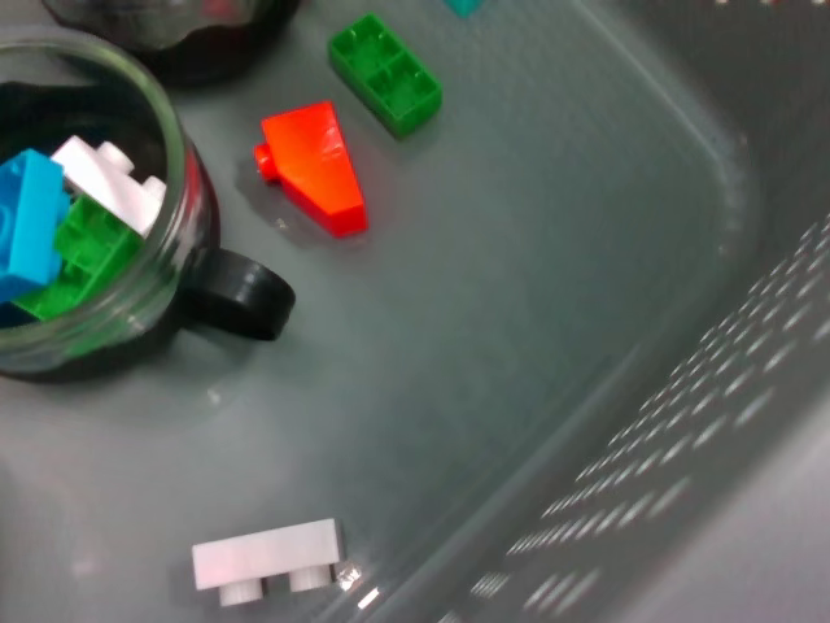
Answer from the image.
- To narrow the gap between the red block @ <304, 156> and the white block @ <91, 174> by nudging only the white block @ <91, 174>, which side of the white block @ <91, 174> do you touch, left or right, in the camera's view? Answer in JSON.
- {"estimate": "left"}
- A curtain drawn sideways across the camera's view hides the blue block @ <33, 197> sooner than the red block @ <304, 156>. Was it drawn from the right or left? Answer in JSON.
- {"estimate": "left"}
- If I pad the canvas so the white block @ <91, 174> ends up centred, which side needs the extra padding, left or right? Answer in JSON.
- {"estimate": "left"}
